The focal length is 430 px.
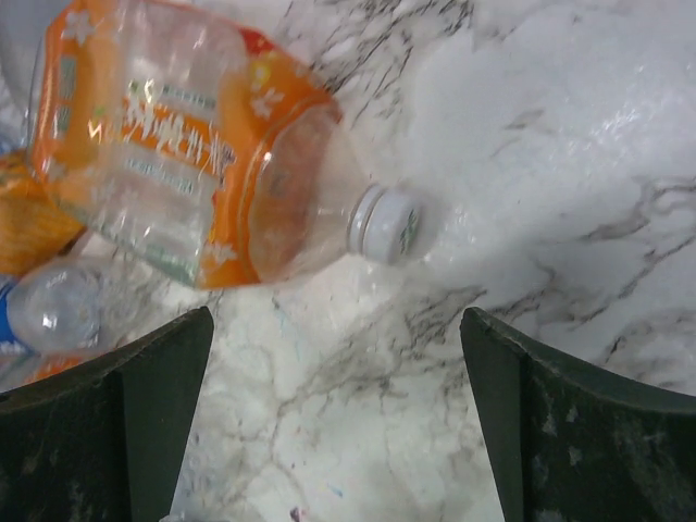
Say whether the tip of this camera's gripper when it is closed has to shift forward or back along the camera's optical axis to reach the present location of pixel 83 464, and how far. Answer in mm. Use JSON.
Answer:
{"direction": "back", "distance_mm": 69}

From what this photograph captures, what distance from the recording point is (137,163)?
0.205 metres

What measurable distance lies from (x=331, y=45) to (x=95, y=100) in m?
0.118

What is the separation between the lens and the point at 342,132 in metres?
0.200

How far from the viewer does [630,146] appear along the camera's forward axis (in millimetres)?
145

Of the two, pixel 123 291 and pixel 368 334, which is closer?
pixel 368 334

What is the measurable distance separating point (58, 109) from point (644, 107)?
24.9cm

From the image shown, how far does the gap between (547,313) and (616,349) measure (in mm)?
26

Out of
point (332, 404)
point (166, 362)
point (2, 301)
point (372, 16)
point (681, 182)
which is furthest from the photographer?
point (2, 301)

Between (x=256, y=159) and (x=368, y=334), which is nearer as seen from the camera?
(x=256, y=159)

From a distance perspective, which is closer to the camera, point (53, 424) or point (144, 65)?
point (53, 424)

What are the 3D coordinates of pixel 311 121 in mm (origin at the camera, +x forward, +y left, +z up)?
(180, 17, 60)

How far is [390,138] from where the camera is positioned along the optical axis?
189 millimetres

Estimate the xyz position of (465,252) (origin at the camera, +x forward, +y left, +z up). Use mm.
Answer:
(177, -47, 5)

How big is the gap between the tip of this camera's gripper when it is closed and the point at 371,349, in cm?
6.1

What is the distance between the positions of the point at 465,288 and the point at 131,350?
12.6 cm

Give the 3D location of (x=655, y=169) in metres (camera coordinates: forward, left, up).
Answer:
(0.142, -0.102, 0.032)

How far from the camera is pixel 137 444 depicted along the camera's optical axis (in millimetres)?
99

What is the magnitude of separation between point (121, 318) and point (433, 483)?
0.218 metres

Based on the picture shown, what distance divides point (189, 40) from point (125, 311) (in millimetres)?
179

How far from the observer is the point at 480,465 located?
0.599 feet

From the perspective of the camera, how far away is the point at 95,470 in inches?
3.28

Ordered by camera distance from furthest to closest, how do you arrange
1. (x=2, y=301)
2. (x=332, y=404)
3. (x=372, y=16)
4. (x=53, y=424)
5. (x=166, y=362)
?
(x=2, y=301) → (x=332, y=404) → (x=372, y=16) → (x=166, y=362) → (x=53, y=424)

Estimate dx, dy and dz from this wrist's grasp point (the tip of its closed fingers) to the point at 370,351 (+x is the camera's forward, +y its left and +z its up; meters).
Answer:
(0.055, -0.015, -0.022)

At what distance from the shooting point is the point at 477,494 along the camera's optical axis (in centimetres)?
18.4

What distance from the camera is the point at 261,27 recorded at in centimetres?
21.8

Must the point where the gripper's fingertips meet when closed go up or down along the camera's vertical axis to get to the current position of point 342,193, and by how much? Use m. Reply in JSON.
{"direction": "up", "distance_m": 0.053}
